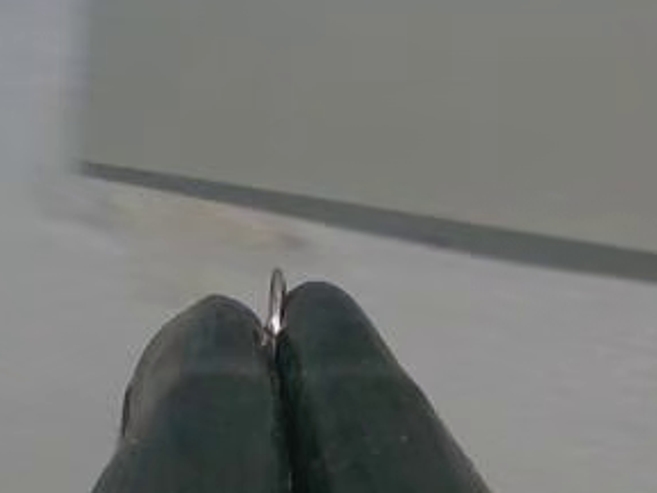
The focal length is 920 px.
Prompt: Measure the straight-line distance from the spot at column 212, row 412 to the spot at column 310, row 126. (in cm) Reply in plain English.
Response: Measured in 3D, the distance from the spot at column 212, row 412 to the spot at column 310, row 126 is 26.9 centimetres.

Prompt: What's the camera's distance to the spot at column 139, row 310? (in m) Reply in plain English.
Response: The depth of the spot at column 139, row 310 is 0.371 metres.

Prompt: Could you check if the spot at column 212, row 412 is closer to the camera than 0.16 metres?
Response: yes

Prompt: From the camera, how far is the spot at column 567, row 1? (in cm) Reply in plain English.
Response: The camera is separated from the spot at column 567, row 1 by 30.5 centimetres.

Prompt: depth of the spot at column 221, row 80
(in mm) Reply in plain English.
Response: The z-distance from the camera to the spot at column 221, row 80 is 336 millimetres.

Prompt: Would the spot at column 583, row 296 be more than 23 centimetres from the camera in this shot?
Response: yes

